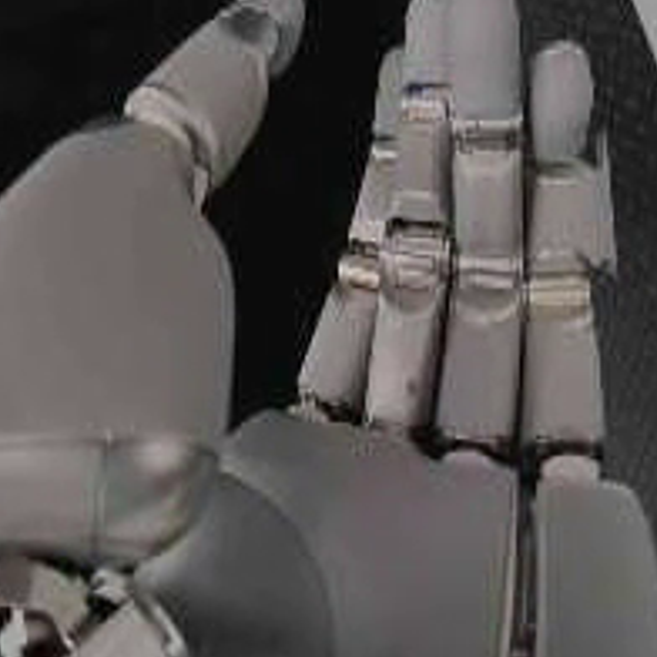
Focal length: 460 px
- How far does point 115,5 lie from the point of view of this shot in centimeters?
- 77.4 centimetres.
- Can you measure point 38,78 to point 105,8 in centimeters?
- approx 18.9 centimetres
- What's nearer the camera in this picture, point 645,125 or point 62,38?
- Looks like point 645,125.
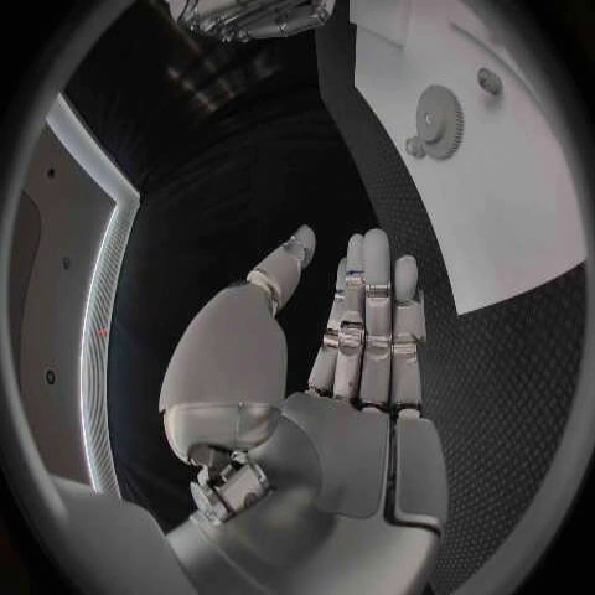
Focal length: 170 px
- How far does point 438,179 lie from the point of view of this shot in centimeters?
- 12.9 centimetres.
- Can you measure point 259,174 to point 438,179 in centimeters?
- approx 115.8 centimetres
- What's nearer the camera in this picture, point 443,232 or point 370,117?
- Looks like point 443,232.
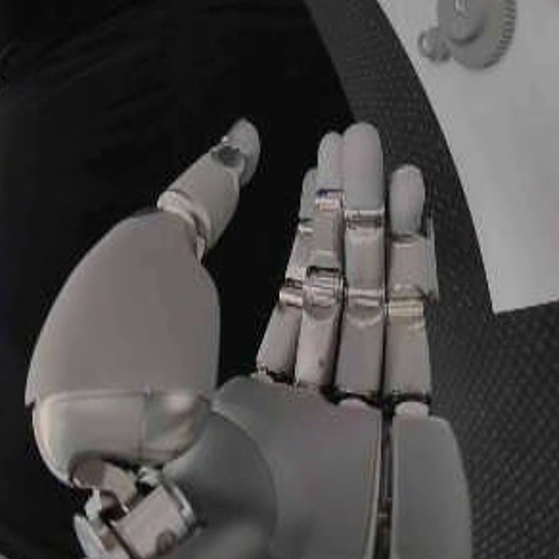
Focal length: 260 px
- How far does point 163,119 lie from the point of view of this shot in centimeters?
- 85.8 centimetres.
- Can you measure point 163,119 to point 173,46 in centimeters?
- approx 38.4 centimetres
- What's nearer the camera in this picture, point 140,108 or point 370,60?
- Looks like point 370,60.
